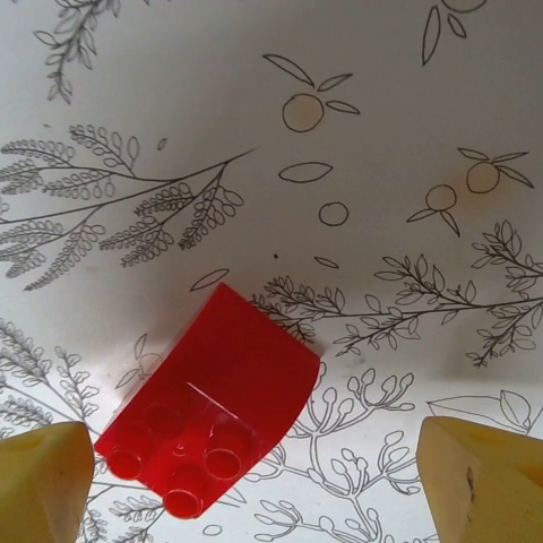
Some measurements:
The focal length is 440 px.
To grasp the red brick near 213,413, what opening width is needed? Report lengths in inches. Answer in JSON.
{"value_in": 1.3}
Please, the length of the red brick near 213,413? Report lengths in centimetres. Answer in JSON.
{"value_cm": 5.0}
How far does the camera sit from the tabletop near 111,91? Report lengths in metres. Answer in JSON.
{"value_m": 0.096}
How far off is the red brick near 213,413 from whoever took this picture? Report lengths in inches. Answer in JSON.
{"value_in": 4.0}
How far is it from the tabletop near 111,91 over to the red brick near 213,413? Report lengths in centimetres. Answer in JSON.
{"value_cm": 7.5}
